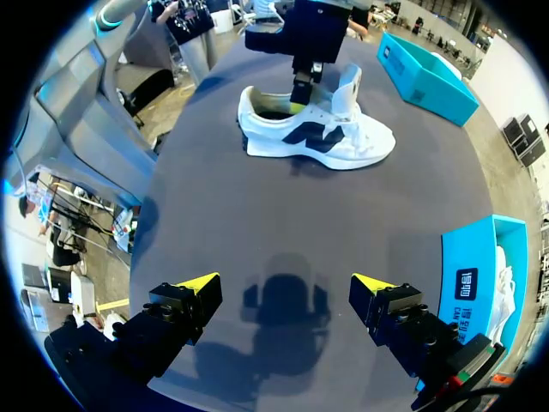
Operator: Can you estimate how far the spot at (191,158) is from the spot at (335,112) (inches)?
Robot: 11.6
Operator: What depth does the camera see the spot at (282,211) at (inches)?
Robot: 11.6
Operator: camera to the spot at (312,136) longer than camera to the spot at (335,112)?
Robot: Yes
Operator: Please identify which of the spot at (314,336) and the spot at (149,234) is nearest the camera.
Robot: spot at (314,336)
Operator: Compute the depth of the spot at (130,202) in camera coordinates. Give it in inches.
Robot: 24.2
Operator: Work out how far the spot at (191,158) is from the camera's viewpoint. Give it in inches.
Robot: 13.2
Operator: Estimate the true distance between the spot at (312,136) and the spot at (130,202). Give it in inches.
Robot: 33.6
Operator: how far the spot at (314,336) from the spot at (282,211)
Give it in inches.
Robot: 8.4
